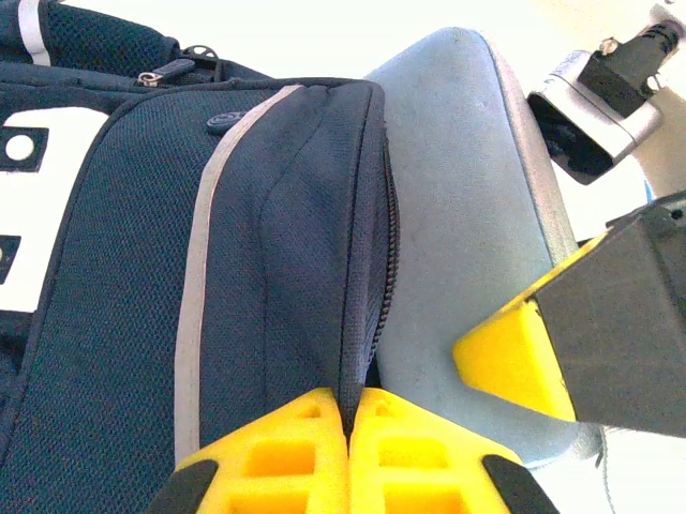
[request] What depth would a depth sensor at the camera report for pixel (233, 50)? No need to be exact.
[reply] About 0.36 metres.
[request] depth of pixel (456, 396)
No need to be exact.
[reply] About 0.15 metres.
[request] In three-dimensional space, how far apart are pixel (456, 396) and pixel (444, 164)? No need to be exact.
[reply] About 0.08 metres.
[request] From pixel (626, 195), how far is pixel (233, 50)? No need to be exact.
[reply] About 0.42 metres.
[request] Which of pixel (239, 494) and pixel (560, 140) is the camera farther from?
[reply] Pixel (560, 140).
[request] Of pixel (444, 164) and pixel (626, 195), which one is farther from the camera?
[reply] Pixel (626, 195).
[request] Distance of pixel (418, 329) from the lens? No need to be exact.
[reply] About 0.15 metres.
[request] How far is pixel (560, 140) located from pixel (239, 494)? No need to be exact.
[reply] About 0.16 metres.
